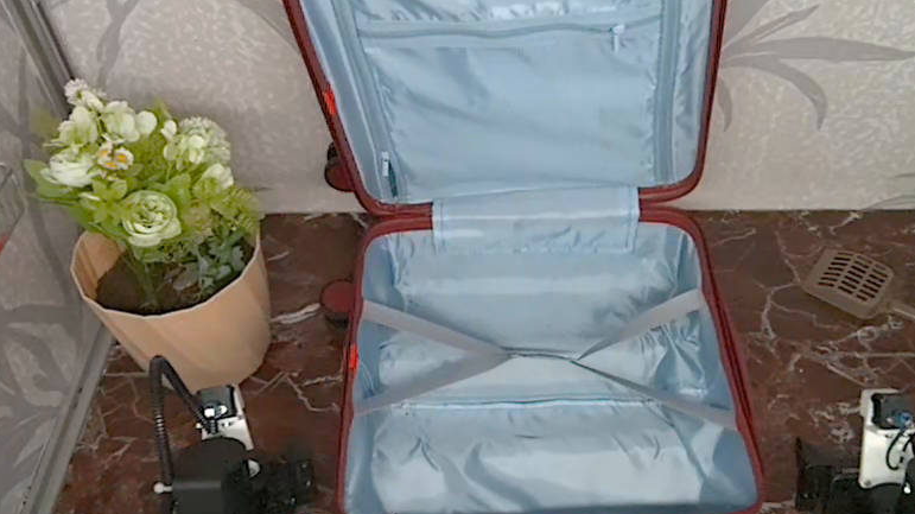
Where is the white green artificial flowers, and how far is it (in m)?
(203, 224), 0.966 m
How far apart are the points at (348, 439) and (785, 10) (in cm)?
70.5
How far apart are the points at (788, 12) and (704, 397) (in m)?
0.467
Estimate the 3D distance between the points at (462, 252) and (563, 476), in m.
0.311
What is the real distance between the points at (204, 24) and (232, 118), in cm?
13.7
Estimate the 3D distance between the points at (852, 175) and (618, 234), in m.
0.380
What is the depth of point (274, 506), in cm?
86.2
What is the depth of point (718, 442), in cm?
94.6
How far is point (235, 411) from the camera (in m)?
0.837
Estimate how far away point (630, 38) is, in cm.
87.9
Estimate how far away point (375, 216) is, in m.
1.089
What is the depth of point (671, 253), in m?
1.107
